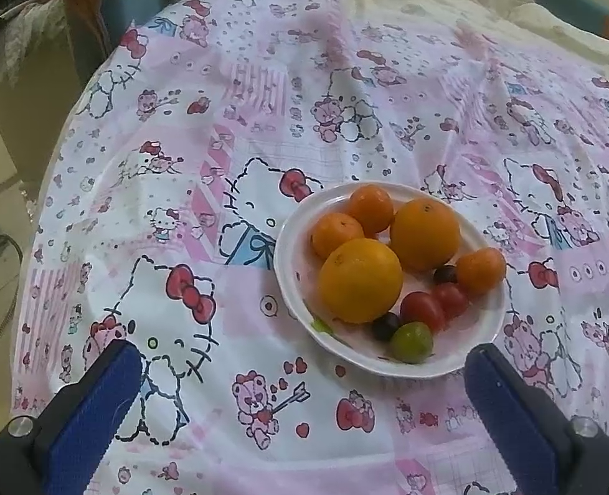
Prompt: what depth is pixel (603, 236) at
Roughly is fine.
Response: 352 mm

Prompt: Say how far pixel (134, 235) is from pixel (584, 117). Roughly is fine.
Response: 739 mm

Prompt: Depth of pixel (442, 186) from the viewer? Roughly is fine.
Response: 396 mm

Prompt: Check if pixel (584, 117) is closer to camera than pixel (188, 206).
Response: no

Prompt: If I drew a straight line from pixel (442, 186) to pixel (569, 359), how long would it be? Roughly is fine.
Response: 226 mm

Prompt: what's the real distance pixel (603, 236) to pixel (188, 206)
Roughly is fine.
Response: 454 mm

Prompt: Which is closest to the camera between pixel (10, 307) and pixel (569, 359)?
Response: pixel (569, 359)

Prompt: What is the distance between the camera and pixel (134, 235)? Roughly is fine.
Response: 287 mm

